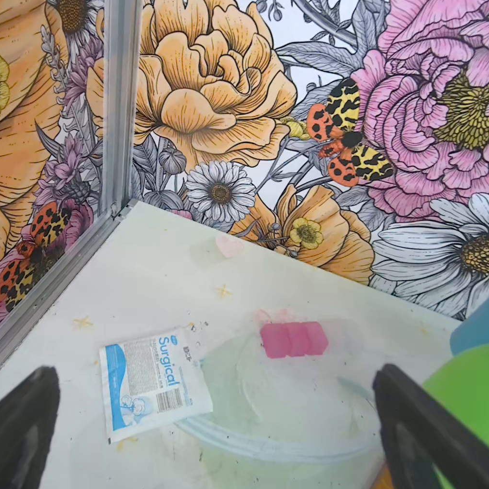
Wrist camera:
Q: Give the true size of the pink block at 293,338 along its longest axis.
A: Approximately 0.091 m
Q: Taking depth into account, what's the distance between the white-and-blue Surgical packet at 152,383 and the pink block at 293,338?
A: Approximately 0.190 m
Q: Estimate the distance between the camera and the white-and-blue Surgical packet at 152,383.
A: Approximately 0.369 m
